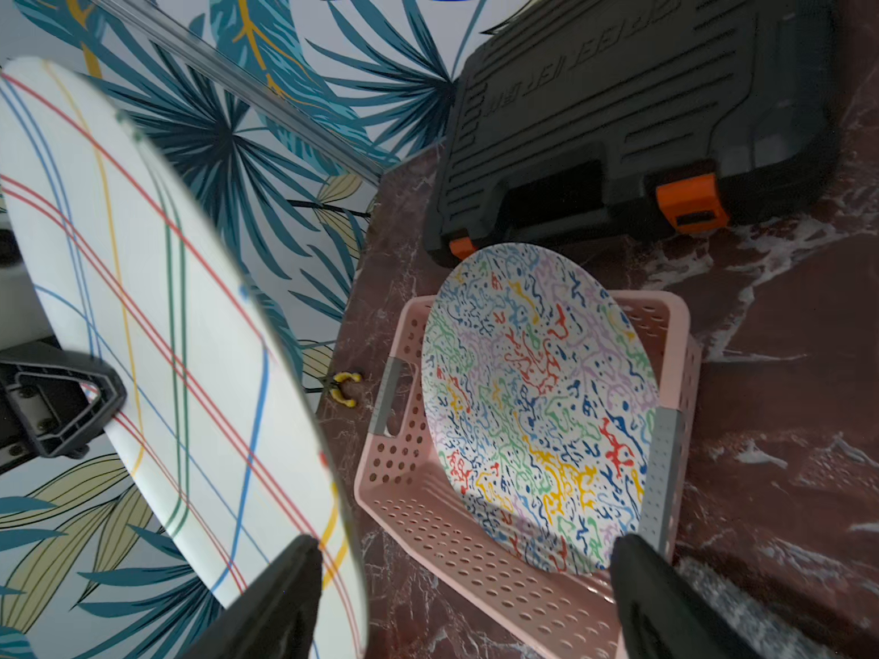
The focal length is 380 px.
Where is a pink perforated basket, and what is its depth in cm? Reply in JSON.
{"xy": [555, 608], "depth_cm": 27.5}
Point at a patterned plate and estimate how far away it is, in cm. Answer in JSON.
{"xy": [536, 367], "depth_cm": 30.9}
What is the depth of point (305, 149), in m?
0.77
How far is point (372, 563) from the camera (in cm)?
48.0
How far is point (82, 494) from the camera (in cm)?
55.4
